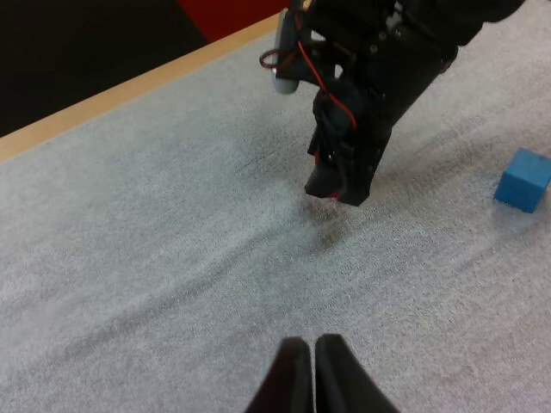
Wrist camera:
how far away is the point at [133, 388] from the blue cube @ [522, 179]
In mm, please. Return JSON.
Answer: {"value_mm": 390}
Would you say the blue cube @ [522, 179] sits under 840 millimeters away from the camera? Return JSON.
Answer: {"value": true}
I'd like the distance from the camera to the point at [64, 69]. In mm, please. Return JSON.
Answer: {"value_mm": 853}
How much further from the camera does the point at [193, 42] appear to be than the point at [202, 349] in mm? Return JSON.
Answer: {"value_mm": 526}
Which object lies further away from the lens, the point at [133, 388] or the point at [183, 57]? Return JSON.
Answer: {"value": "point at [183, 57]"}
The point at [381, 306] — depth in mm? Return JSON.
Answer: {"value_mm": 471}
